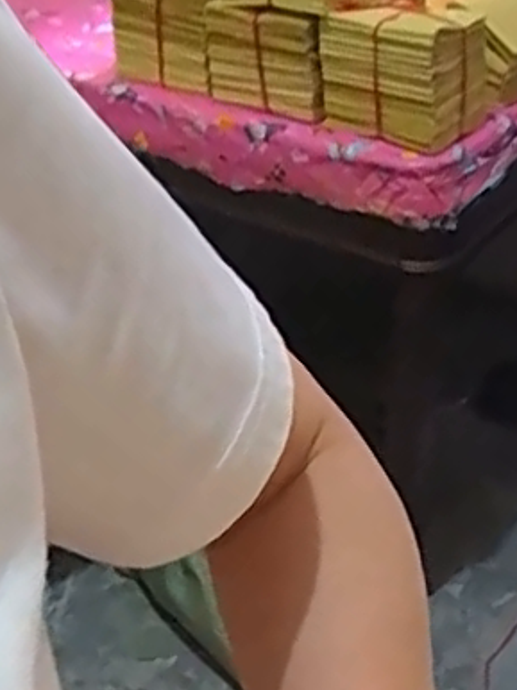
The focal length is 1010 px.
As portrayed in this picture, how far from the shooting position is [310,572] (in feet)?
1.058

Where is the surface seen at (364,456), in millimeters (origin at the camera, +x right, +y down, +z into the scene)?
(38, 40, 355)

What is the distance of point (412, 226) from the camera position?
1.257 m

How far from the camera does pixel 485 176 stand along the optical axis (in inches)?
49.66

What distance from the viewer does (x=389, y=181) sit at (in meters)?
1.240

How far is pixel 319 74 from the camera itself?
50.34 inches

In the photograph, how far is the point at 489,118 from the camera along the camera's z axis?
1.331 m

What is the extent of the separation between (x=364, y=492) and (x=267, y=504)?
0.113 feet

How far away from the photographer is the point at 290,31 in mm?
1286

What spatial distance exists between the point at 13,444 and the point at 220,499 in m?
0.088

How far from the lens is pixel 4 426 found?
0.199 meters

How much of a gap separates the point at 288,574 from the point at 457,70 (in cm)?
99.4

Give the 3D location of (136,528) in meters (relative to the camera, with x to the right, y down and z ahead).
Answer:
(-0.032, 0.050, 0.277)

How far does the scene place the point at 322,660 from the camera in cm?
30.1

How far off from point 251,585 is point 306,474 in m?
0.045

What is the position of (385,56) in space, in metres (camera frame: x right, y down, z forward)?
(0.153, -0.342, 1.217)

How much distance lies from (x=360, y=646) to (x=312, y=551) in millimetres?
35
